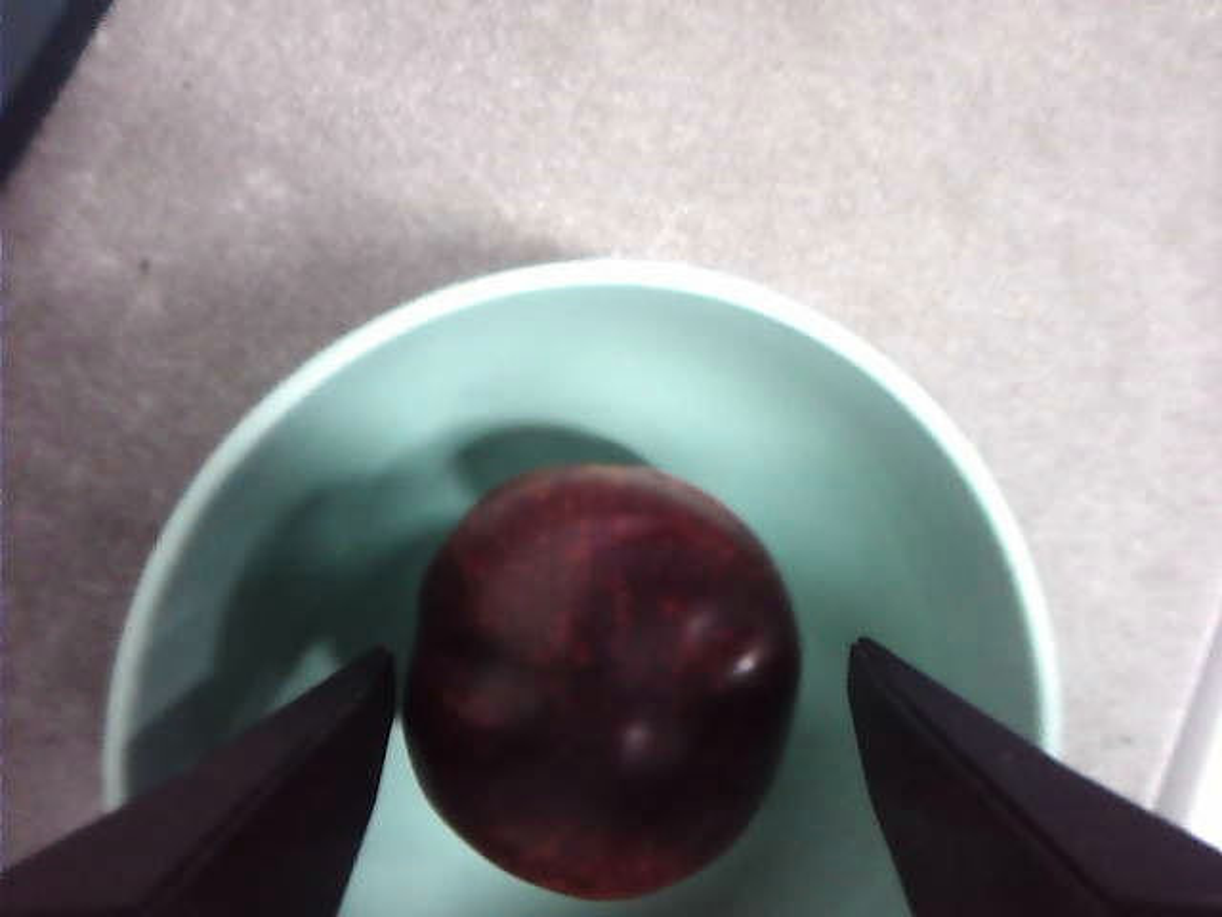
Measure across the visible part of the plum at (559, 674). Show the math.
Real span ≈ 5.2 cm
Edge pixels: (411, 653), (793, 709)
Span in the image = √((793 − 411)² + (709 − 653)²) = 386 px
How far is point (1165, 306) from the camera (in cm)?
19.3
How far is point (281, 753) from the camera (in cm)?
9.2
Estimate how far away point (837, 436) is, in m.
0.13
